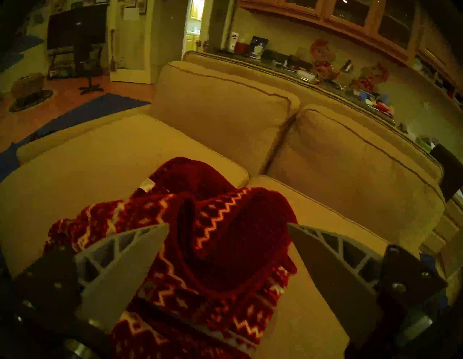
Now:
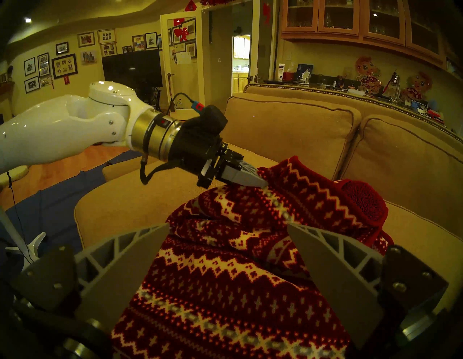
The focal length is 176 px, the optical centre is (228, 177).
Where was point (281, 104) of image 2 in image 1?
[218, 80]
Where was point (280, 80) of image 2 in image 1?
[231, 50]
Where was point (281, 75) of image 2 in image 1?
[233, 44]
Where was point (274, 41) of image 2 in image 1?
[232, 7]
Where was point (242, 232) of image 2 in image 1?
hidden
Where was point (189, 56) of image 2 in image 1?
[138, 12]
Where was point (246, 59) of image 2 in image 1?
[202, 22]
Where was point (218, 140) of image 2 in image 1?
moved
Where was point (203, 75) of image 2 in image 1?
[151, 33]
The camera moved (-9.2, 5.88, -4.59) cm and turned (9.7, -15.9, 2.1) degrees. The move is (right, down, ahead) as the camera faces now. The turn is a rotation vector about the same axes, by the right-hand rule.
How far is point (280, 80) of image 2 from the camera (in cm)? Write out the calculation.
In image 1: (231, 50)
Lens distortion: too large to triangulate
Depth by eye ≈ 194.9 cm
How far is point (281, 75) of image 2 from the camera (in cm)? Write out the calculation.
In image 1: (233, 44)
Lens distortion: too large to triangulate
Depth by eye ≈ 191.4 cm
